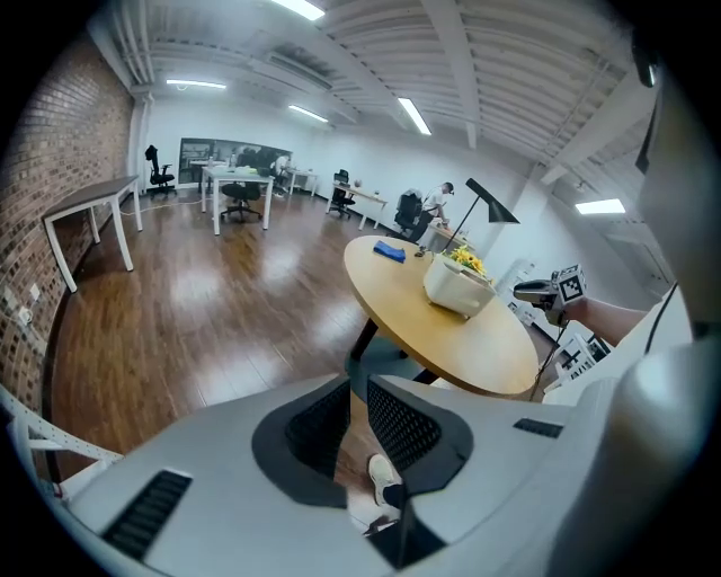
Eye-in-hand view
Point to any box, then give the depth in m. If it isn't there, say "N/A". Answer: x=456, y=287, 0.44 metres
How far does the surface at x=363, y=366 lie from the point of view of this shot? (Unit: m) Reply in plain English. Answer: The depth of the surface at x=363, y=366 is 1.06 metres.
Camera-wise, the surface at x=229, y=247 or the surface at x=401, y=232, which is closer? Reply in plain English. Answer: Out of the surface at x=229, y=247 and the surface at x=401, y=232, closest to the camera is the surface at x=229, y=247.
